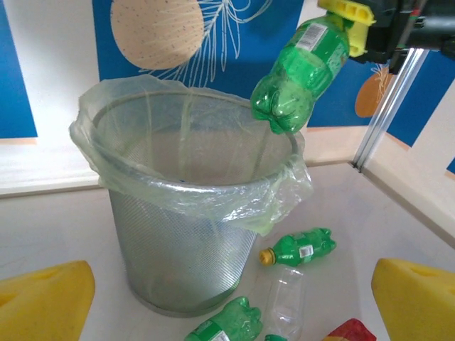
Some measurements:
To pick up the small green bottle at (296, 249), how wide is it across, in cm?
5.3 centimetres wide.
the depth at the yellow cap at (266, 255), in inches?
Around 20.3 inches.
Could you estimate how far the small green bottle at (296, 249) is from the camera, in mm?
522 millimetres or so.
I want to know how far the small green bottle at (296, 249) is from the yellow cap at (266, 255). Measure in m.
About 0.058 metres apart.
